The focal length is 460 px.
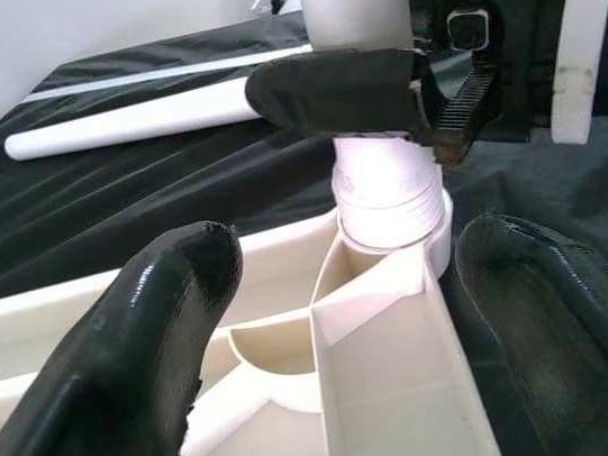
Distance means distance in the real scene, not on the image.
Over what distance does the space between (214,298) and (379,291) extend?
137 mm

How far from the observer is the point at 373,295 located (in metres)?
0.21

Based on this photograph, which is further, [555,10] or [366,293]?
[366,293]

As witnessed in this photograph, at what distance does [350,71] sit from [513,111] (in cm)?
4.7

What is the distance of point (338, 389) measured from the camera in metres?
0.20

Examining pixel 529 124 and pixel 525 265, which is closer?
pixel 525 265

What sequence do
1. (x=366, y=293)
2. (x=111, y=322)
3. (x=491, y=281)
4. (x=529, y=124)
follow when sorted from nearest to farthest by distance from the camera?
(x=111, y=322)
(x=491, y=281)
(x=529, y=124)
(x=366, y=293)

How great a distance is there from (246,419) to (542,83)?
17.4 cm

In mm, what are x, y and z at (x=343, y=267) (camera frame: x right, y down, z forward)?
(20, 21, 234)

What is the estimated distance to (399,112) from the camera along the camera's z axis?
12.2 centimetres

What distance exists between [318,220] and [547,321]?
7.63 inches

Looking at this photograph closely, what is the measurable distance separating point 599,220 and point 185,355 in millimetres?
258

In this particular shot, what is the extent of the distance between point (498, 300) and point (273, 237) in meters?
0.19

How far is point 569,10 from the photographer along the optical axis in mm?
102

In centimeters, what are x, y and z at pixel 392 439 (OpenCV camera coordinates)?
(3.4, 8.0, 17.2)

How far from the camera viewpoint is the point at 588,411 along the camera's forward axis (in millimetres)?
63

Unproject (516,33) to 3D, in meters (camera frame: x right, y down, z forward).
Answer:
(0.053, -0.049, 0.111)

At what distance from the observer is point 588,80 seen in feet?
0.35

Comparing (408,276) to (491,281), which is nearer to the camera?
(491,281)

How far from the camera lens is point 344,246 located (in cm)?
23.3

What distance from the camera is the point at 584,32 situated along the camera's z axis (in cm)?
10.2

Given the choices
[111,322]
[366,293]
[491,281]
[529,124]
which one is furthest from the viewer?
[366,293]

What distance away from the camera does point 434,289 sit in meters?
0.20
